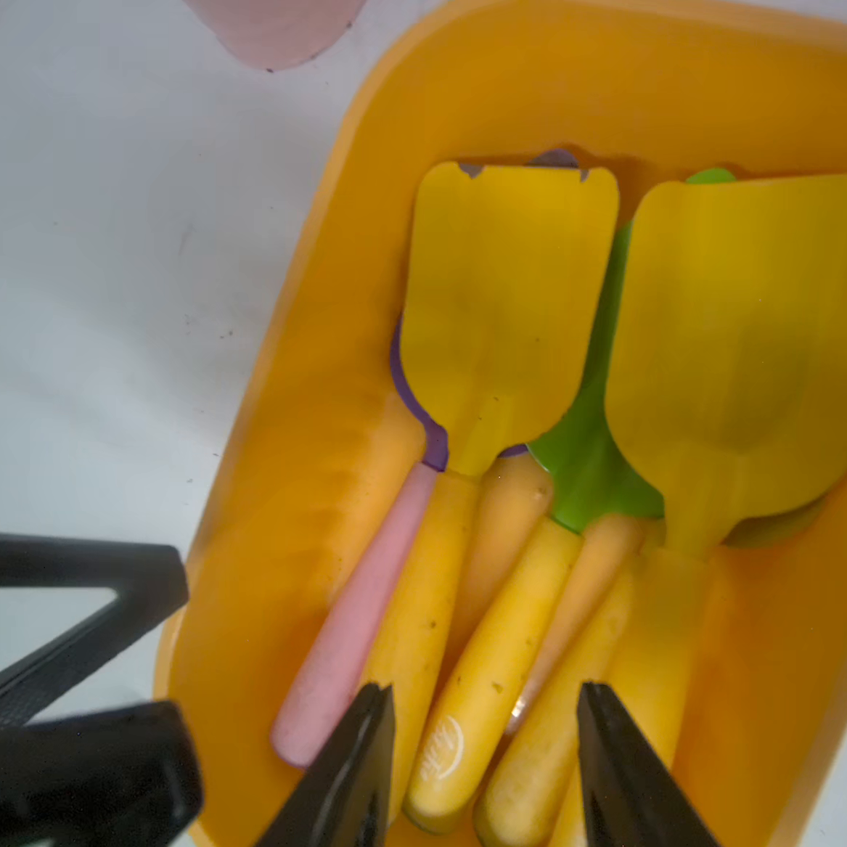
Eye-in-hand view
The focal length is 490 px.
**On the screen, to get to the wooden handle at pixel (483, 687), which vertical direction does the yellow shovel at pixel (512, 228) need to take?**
down

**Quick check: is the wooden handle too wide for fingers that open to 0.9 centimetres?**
yes

